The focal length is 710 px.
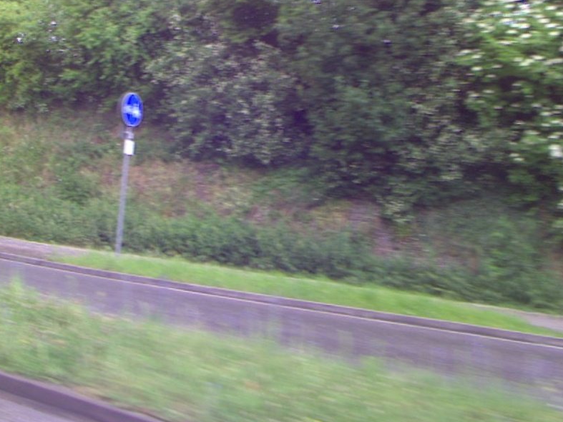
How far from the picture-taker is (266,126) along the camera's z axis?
16.0m

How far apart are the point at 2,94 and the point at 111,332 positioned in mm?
16889

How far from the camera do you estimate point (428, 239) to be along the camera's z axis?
15.1 meters

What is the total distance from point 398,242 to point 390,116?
2.55m

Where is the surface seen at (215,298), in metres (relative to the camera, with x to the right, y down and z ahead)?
(-1.02, 1.28, 10.67)

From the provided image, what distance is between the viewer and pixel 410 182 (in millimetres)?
15385

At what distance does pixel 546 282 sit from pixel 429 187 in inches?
116

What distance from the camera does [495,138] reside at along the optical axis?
14.4 meters

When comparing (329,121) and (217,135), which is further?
(217,135)

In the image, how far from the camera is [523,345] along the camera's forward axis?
979cm

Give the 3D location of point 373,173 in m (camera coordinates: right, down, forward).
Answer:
(1.88, -0.75, 15.26)

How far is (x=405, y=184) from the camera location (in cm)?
1528

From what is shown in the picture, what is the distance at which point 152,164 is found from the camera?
704 inches

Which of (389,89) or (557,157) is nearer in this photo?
(557,157)

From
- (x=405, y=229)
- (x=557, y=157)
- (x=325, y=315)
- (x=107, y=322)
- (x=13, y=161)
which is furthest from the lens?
(x=13, y=161)

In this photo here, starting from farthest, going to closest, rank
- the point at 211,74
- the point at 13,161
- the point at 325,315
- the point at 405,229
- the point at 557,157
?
the point at 13,161
the point at 211,74
the point at 405,229
the point at 557,157
the point at 325,315

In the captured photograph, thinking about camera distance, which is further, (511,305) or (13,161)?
(13,161)

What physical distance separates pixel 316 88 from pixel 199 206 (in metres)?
3.91

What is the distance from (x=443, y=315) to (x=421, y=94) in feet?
18.2

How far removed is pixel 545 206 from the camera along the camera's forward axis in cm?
1478

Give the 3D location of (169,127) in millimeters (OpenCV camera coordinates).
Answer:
(-2967, -2113, 18432)

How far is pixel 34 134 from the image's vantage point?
19697 millimetres

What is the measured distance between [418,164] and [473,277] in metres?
2.50
